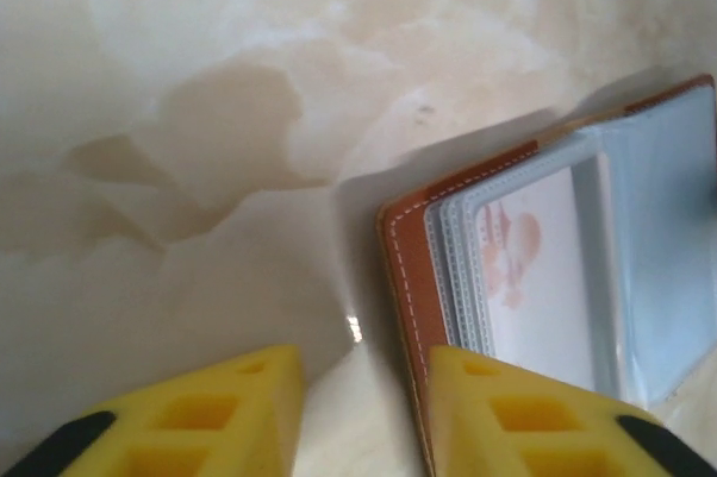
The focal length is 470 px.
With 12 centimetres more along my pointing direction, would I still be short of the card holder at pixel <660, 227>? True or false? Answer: false
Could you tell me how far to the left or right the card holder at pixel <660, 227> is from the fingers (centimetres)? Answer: Looks like 9.2 centimetres to the right.
